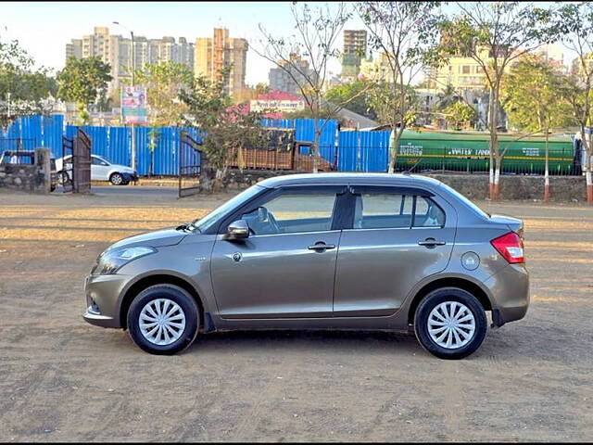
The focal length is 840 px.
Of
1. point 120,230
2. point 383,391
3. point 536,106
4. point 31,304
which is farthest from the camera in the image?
point 536,106

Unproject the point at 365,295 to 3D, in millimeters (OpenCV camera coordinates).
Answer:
(608, 641, 7414)

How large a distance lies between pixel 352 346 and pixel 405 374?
1020 mm

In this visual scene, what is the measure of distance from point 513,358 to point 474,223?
126 cm

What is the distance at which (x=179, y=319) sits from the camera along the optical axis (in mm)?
7363

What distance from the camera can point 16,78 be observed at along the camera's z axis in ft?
97.1

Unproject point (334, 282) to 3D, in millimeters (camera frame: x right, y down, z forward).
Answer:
(329, 524, 7379)

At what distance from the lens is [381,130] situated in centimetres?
3875

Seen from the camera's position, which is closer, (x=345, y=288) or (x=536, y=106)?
(x=345, y=288)

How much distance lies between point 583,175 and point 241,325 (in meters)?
26.4

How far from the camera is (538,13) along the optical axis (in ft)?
87.4

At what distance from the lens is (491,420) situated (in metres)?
5.77

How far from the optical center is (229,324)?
24.4 ft

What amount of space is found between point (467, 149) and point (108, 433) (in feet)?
97.0

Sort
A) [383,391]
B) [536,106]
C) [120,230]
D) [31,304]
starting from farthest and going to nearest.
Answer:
[536,106], [120,230], [31,304], [383,391]

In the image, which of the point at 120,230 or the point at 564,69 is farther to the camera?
the point at 564,69

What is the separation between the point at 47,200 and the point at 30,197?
1361mm

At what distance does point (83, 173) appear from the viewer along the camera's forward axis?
90.2ft

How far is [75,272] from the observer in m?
11.9

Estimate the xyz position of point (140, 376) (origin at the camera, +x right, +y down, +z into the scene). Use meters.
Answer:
(-1.24, 1.23, 6.70)

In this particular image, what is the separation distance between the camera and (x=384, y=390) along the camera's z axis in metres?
6.43

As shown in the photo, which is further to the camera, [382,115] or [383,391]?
[382,115]

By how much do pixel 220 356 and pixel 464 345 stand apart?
2.15m
